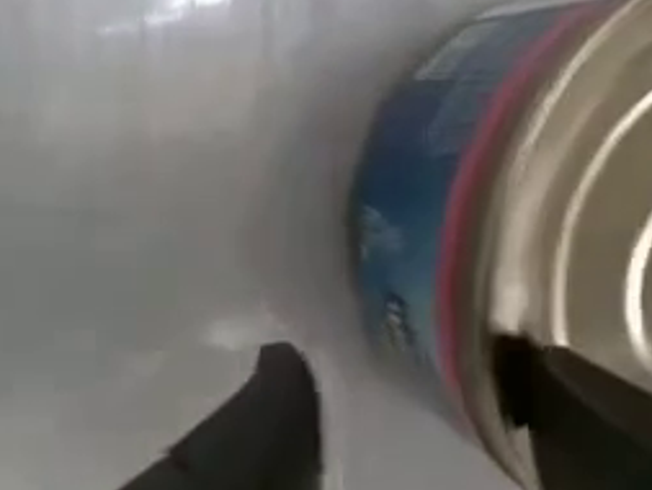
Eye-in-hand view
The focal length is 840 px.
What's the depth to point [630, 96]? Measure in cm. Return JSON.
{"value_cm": 10.2}
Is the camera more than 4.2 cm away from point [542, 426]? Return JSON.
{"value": true}
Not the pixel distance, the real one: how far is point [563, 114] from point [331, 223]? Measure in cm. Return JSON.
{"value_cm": 4.7}
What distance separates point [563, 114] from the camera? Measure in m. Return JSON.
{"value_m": 0.099}
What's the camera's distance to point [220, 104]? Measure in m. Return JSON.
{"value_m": 0.124}
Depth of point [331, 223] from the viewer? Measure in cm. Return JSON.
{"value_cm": 13.6}
